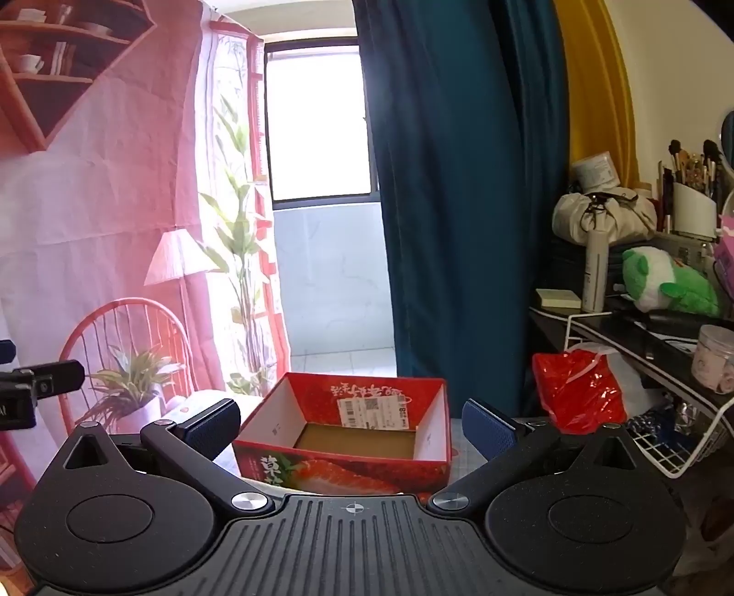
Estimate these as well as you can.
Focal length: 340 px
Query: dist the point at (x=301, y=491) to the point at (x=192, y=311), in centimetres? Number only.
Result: 59.6
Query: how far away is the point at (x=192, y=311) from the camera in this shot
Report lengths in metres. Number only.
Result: 0.851
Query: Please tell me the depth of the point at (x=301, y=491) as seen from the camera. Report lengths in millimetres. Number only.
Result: 457
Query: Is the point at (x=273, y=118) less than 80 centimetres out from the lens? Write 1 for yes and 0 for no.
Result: 0
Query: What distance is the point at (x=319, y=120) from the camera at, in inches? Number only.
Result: 80.3
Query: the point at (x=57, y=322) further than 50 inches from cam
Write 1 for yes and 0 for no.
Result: 0
